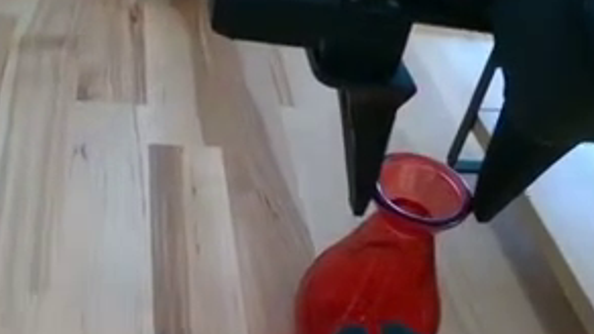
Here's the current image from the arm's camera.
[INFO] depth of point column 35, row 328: 0.293 m
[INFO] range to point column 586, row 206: 0.370 m
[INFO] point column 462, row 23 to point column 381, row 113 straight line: 0.037 m
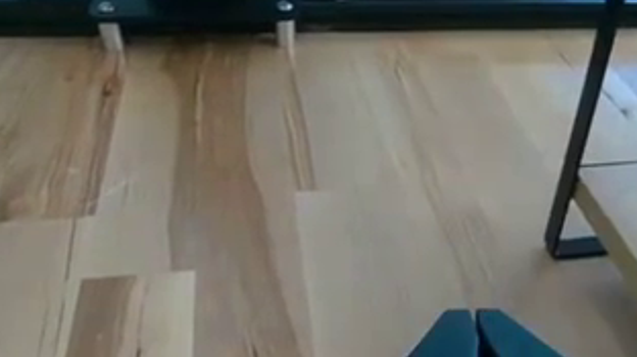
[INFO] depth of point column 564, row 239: 0.290 m
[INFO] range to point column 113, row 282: 0.278 m
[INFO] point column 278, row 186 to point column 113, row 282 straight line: 0.089 m
